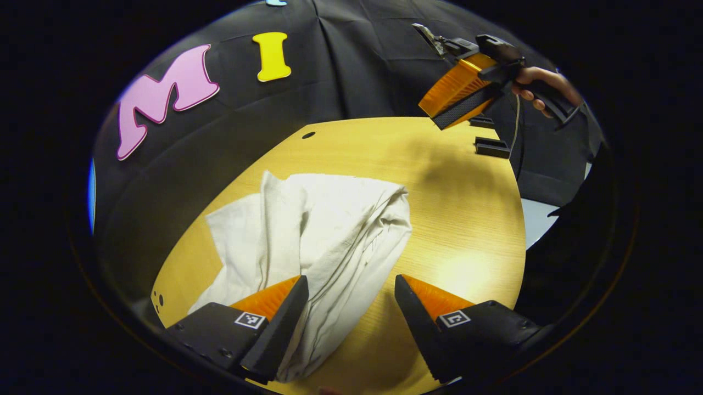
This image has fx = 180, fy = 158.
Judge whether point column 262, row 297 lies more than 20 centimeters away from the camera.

No

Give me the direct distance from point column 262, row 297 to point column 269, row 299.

About 0.6 centimeters, straight-line.

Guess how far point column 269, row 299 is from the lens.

About 9.1 centimeters from the camera.

